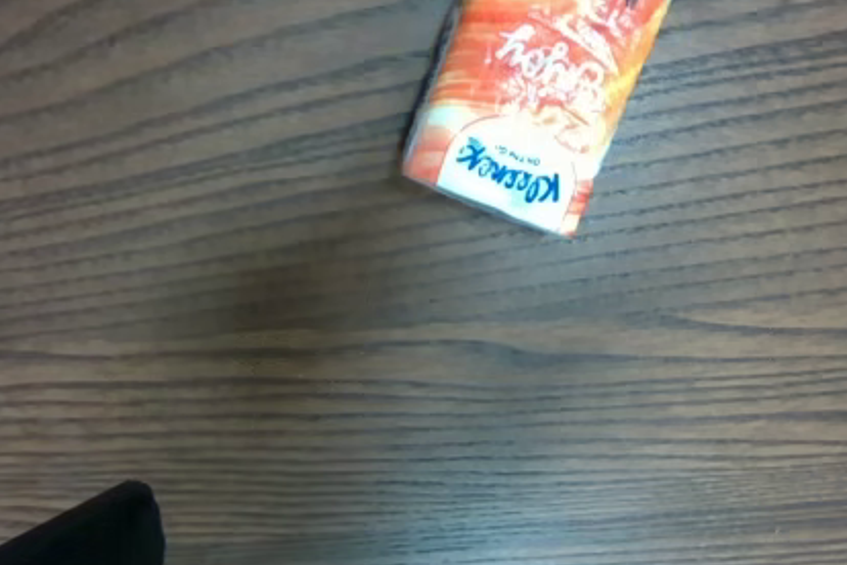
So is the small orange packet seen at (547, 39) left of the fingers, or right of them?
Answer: Should be right.
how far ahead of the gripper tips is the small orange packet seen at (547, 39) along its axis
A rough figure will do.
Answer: 0.12 metres from the fingertips.
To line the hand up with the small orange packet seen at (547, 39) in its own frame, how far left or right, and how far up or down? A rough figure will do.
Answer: You'd move 0.01 metres right and 0.05 metres up.
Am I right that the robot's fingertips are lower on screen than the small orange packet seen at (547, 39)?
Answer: Yes.
